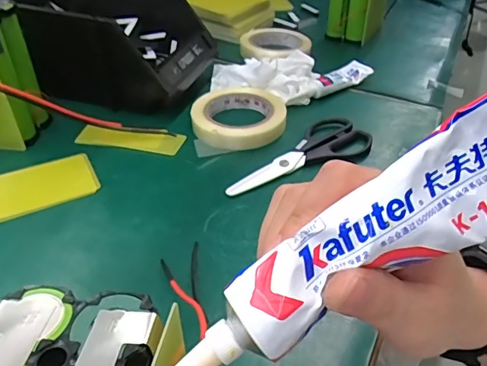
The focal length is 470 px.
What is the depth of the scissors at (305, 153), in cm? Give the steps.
Edge pixels: (224, 192), (371, 149)
True size parallel to the image plane ~ 17.4 cm
Apparent size = sqrt((371 - 224)**2 + (192 - 149)**2) = 153 px
Distance = focal length * true size / apparent size = 470 * 17.4 / 153 = 53.5 cm
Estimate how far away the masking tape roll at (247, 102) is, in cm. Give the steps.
Edge pixels: (191, 119), (286, 119)
True size parallel to the image plane ~ 11.7 cm
Apparent size = 286 - 191 = 95 px
Distance = focal length * true size / apparent size = 470 * 11.7 / 95 = 57.9 cm
